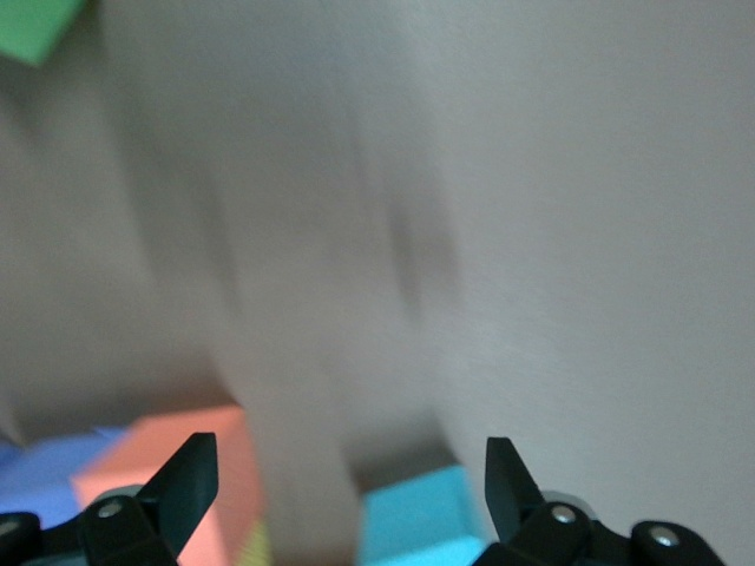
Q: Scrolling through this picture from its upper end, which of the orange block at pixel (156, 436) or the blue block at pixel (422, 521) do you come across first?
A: the orange block
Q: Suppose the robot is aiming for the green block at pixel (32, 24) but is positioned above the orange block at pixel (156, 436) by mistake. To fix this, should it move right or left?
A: left
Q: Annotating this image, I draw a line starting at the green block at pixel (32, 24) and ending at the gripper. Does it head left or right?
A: right
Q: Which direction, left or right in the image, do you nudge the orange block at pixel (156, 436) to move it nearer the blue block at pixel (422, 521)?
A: right
